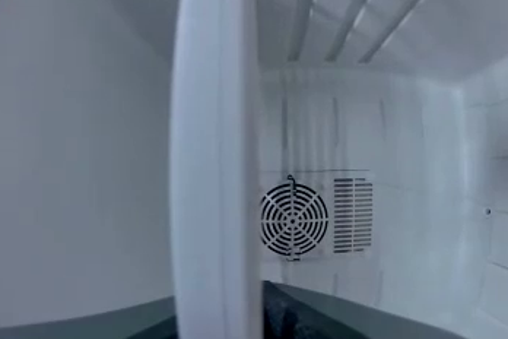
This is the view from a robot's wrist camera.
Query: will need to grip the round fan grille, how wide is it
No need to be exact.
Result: Around 80 millimetres across.
